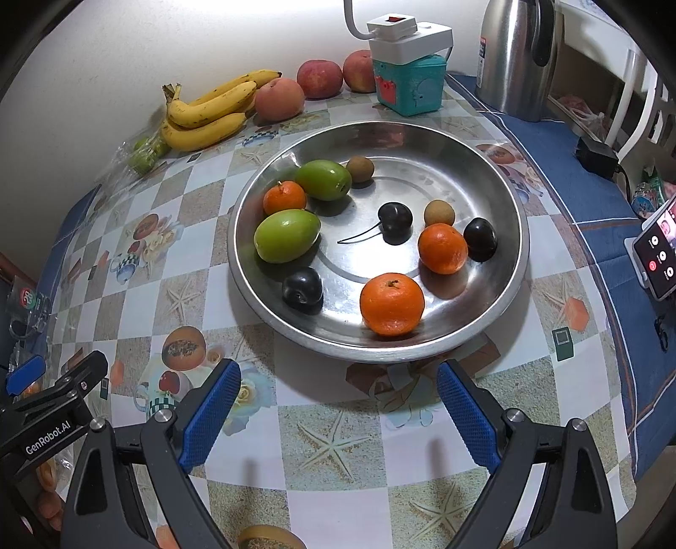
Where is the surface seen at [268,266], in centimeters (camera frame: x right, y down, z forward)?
(-5.3, -1.9, 19.7)

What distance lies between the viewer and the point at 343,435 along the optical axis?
147 mm

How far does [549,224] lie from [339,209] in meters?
0.207

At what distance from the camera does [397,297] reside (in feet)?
0.477

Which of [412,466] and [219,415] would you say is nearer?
[219,415]

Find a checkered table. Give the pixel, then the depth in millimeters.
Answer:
[338, 444], 145 millimeters

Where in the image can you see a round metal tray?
(499, 292)

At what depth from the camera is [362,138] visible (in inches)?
9.23

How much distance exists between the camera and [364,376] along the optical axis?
16.1 cm

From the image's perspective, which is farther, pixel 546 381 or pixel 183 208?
pixel 183 208

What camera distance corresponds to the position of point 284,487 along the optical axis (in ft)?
0.444

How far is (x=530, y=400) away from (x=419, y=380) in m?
0.086

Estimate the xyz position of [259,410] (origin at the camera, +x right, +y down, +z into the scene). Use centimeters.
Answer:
(-5.4, 8.4, 16.1)

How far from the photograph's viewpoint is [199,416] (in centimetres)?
7.0

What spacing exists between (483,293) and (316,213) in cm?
15.4

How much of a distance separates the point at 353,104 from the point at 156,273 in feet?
1.127

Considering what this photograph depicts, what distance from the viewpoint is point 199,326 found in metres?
0.198

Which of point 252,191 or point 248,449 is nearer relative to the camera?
point 248,449

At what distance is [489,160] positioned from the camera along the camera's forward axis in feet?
0.594
